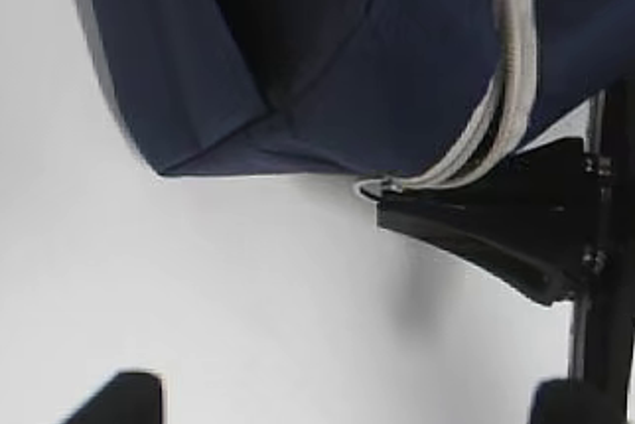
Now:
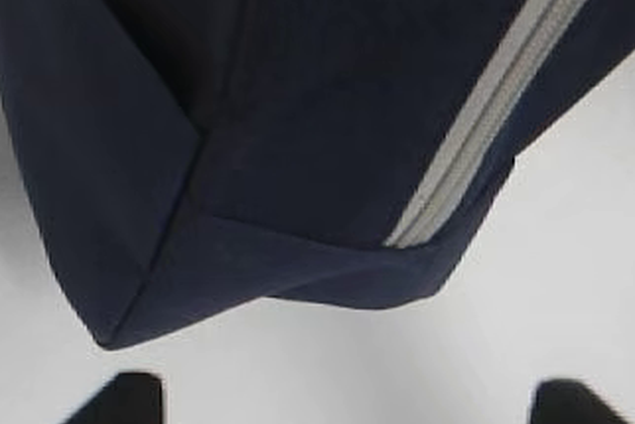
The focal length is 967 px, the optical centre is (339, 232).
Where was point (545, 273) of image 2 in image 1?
hidden
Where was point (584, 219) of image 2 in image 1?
hidden
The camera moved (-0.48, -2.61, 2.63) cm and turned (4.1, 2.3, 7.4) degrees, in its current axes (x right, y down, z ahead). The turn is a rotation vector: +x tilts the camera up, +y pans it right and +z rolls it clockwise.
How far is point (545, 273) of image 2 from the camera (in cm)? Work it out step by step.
In image 1: hidden, so can't triangulate
Depth by eye ≈ 45.5 cm
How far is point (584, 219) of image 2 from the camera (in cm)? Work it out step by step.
In image 1: hidden, so can't triangulate
Depth by eye ≈ 47.0 cm
